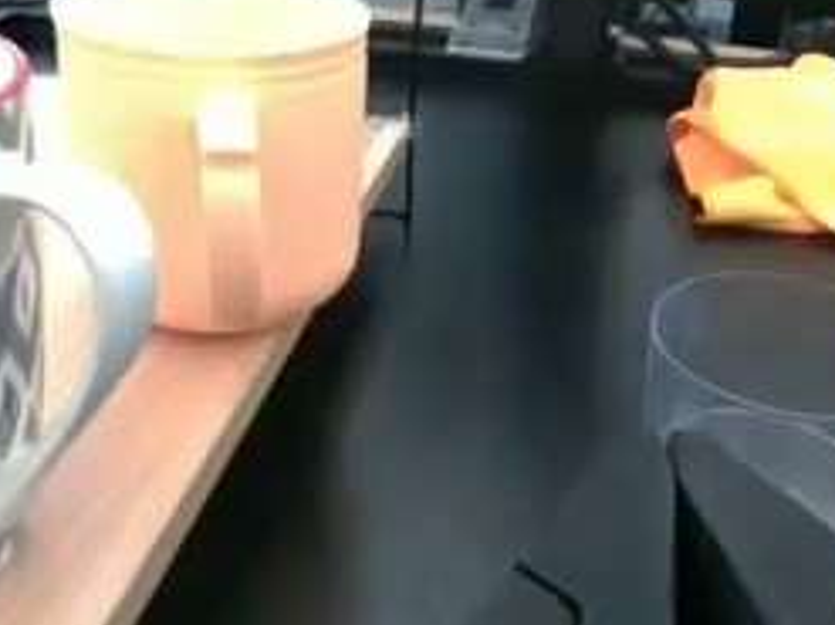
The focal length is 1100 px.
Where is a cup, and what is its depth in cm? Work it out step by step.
Location: (214, 55)
Edges: (72, 152), (363, 152)
Size in the image = 363 - 72 = 291 px
Actual size ~ 8.0 cm
Distance from the camera = focal length * actual size / size in the image = 1100 * 8.0 / 291 = 30.2 cm
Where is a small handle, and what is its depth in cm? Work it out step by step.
Location: (231, 201)
Edges: (224, 89), (235, 329)
Size in the image = sqrt((235 - 224)**2 + (329 - 89)**2) = 240 px
Actual size ~ 6.9 cm
Distance from the camera = focal length * actual size / size in the image = 1100 * 6.9 / 240 = 31.6 cm
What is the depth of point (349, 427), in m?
0.37
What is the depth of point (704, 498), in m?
0.09
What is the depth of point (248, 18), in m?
0.33
